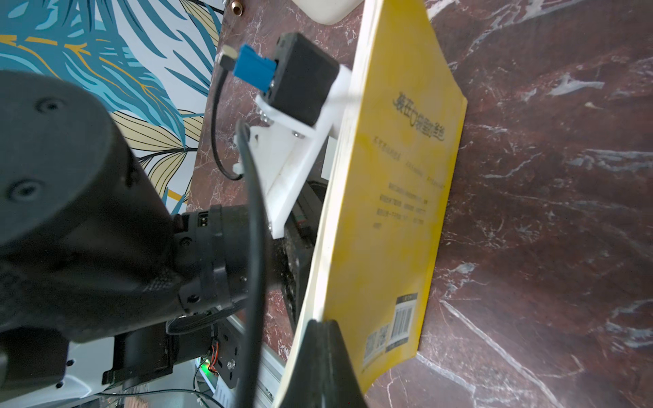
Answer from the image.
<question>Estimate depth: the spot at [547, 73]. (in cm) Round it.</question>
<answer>That's 17 centimeters.</answer>
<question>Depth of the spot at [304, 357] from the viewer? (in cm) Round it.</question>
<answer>It's about 7 centimeters away.</answer>
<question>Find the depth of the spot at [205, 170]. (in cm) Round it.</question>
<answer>Roughly 54 centimeters.</answer>
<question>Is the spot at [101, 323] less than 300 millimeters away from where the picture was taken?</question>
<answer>Yes</answer>
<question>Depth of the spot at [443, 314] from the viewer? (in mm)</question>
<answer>That's 193 millimeters.</answer>
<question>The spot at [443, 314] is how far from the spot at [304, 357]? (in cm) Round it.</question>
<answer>Best guess: 17 centimeters.</answer>
